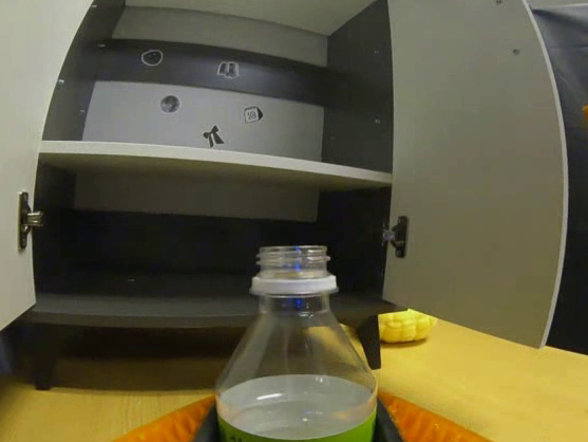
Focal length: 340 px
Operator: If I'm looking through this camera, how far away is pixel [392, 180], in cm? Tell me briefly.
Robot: The camera sees pixel [392, 180] at a depth of 47.2cm.
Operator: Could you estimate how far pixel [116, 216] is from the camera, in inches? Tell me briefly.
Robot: The camera is separated from pixel [116, 216] by 22.0in.
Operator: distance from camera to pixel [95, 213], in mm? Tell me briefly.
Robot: Measured from the camera, pixel [95, 213] is 544mm away.
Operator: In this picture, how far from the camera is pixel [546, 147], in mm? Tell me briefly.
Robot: The distance between the lens and pixel [546, 147] is 253mm.
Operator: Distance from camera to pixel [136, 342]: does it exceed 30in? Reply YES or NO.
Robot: NO
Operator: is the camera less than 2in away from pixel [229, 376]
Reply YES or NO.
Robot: NO
